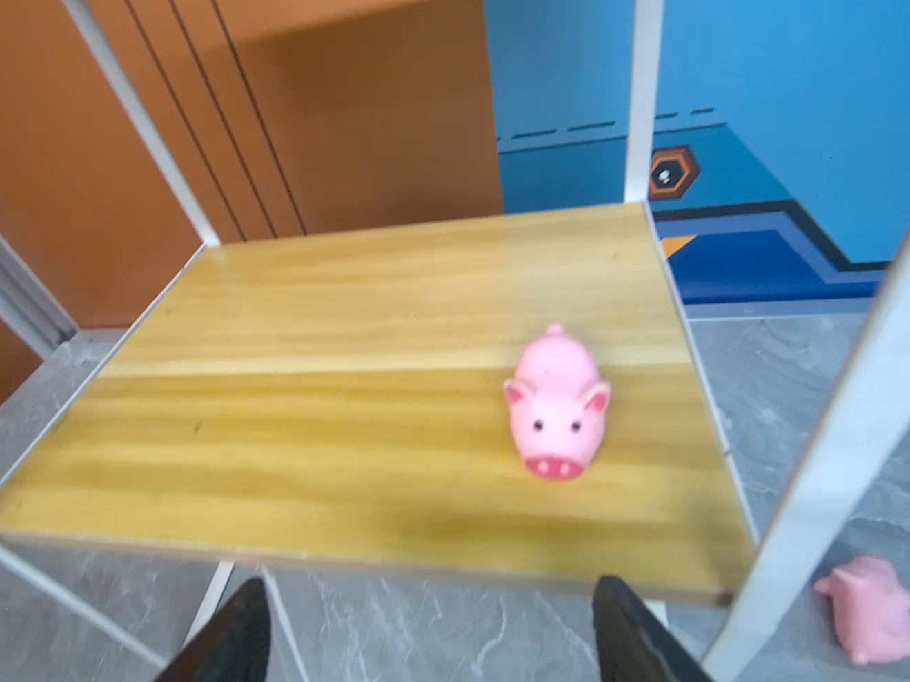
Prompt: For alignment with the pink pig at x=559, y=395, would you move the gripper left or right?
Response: Right

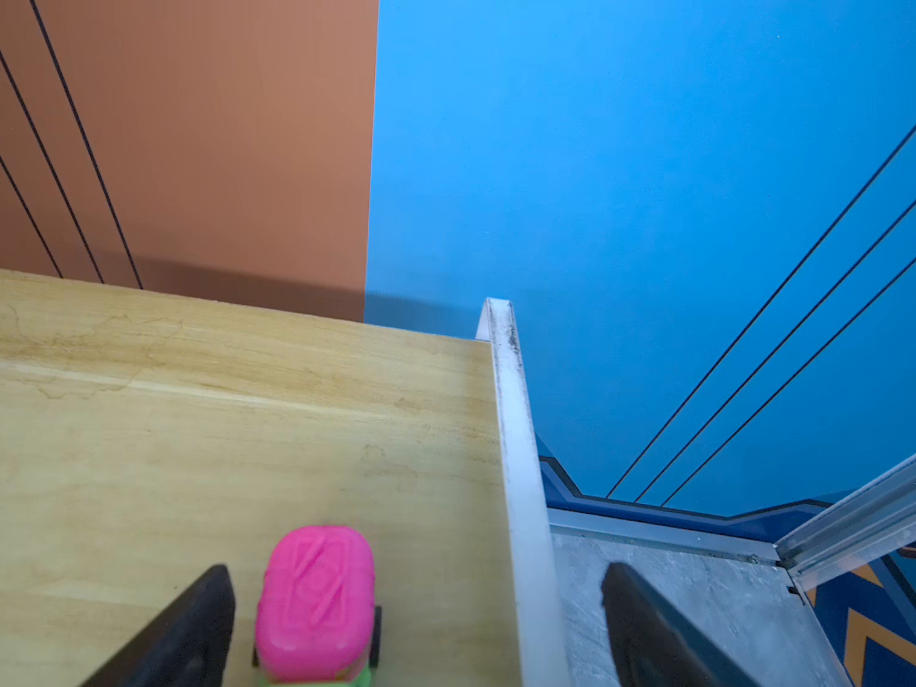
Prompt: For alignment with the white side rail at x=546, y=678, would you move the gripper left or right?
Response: Right

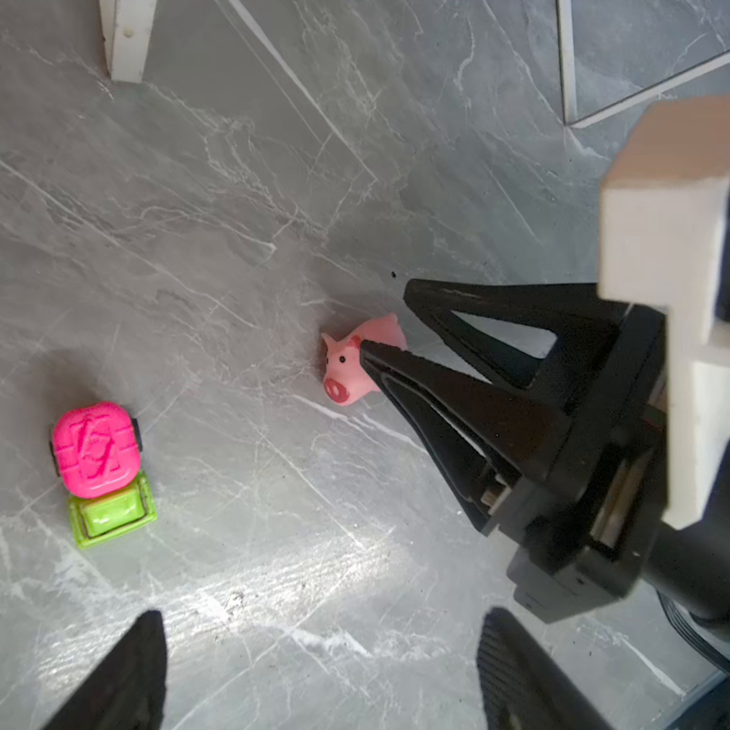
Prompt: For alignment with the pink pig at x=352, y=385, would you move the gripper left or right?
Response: Right

